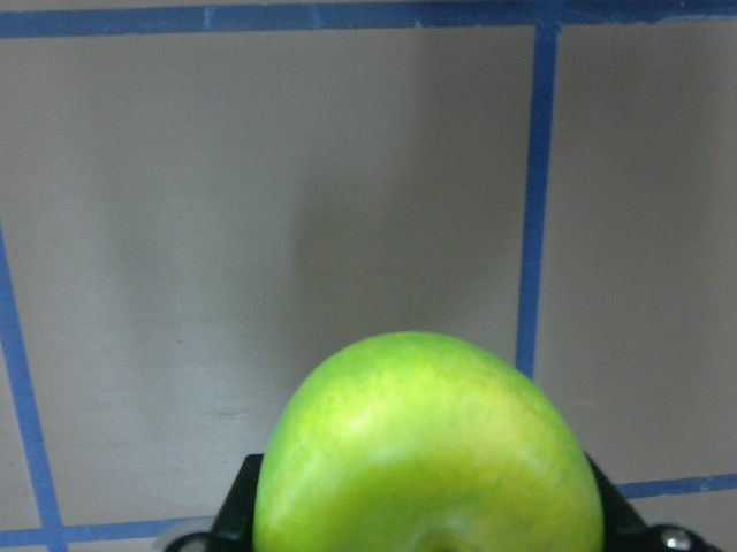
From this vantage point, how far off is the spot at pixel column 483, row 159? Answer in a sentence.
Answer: The spot at pixel column 483, row 159 sits 9.5 inches from the camera.
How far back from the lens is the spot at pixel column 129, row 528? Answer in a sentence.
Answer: The spot at pixel column 129, row 528 is at a depth of 10.8 inches.
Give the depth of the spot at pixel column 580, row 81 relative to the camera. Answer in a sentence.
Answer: The spot at pixel column 580, row 81 has a depth from the camera of 9.3 inches.
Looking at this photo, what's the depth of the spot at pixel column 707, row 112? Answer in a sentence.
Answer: The distance from the camera to the spot at pixel column 707, row 112 is 9.6 inches.
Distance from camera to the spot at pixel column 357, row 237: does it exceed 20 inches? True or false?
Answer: False
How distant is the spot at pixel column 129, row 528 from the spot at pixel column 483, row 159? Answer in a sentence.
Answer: Taking depth into account, the spot at pixel column 483, row 159 and the spot at pixel column 129, row 528 are 10.0 inches apart.
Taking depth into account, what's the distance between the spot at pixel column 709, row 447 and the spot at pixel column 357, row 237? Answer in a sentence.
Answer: The real-world distance between the spot at pixel column 709, row 447 and the spot at pixel column 357, row 237 is approximately 8.8 inches.
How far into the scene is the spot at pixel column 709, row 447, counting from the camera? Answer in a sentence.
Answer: The spot at pixel column 709, row 447 sits 11.4 inches from the camera.
